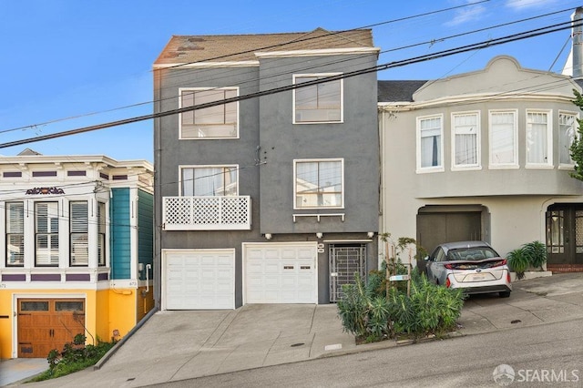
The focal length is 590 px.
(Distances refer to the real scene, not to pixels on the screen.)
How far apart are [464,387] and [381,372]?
1.79 meters

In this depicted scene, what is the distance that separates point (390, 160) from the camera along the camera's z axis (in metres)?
18.8

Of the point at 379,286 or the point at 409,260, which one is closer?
the point at 379,286

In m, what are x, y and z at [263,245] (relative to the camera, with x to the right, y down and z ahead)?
(-0.91, 1.69, 19.28)

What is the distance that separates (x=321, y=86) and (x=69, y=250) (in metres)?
9.96

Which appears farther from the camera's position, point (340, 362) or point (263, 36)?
point (263, 36)

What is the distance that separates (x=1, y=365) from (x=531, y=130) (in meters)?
18.3

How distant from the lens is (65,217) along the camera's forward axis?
19.6 metres

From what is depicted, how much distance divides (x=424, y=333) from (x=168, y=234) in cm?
1003

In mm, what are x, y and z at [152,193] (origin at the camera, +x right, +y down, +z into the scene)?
(-5335, -17, 22484)

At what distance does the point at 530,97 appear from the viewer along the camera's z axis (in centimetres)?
1789

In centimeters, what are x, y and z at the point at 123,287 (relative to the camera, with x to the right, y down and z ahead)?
(-577, 320, 2009)

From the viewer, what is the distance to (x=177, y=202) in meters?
19.1

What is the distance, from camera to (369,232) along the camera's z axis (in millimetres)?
18625

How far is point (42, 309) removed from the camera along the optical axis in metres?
19.8

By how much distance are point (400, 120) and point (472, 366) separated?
1064cm

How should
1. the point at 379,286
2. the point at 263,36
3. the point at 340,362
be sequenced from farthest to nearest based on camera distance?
the point at 263,36, the point at 379,286, the point at 340,362

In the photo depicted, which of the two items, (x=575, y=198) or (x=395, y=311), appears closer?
(x=395, y=311)

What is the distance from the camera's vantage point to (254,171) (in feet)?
63.3

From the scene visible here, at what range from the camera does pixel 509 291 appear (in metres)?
14.7

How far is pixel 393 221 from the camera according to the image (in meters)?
18.9

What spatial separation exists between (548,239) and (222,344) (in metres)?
11.7

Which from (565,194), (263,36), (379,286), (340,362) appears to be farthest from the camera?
(263,36)
